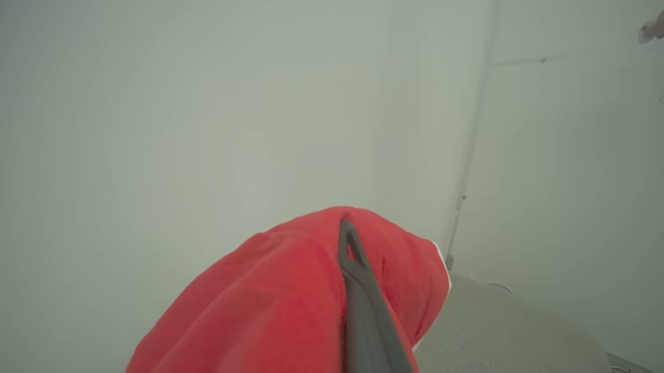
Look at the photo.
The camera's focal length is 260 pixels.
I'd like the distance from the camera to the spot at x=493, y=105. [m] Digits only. 0.85
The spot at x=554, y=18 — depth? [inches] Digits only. 27
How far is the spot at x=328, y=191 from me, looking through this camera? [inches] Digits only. 23
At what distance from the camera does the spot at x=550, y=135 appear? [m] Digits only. 0.77
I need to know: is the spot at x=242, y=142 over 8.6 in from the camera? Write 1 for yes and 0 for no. 1
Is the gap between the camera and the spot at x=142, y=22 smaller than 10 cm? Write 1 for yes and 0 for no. 0
